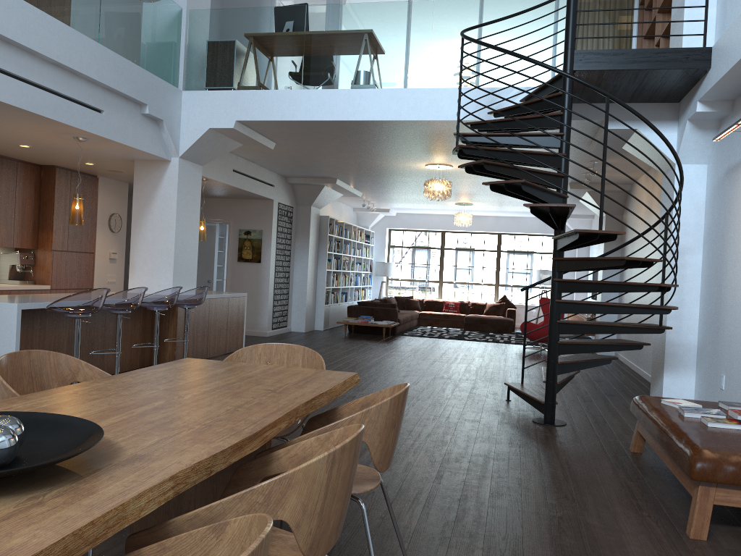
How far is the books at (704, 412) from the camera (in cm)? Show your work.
Edge pixels: (678, 411), (725, 414)
Physical span: about 30.5 cm
Span in the image = sqrt((725 - 678)^2 + (414 - 411)^2) = 47 px
Focal length: about 640 px
Distance from the camera = focal length * physical span / span in the image = 640 * 30.5 / 47 = 415.3 cm
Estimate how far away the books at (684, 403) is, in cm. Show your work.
Edge pixels: (661, 403), (699, 404)
Physical span: about 26.8 cm
Span in the image = sqrt((699 - 661)^2 + (404 - 403)^2) = 38 px
Distance from the camera = focal length * physical span / span in the image = 640 * 26.8 / 38 = 451.4 cm
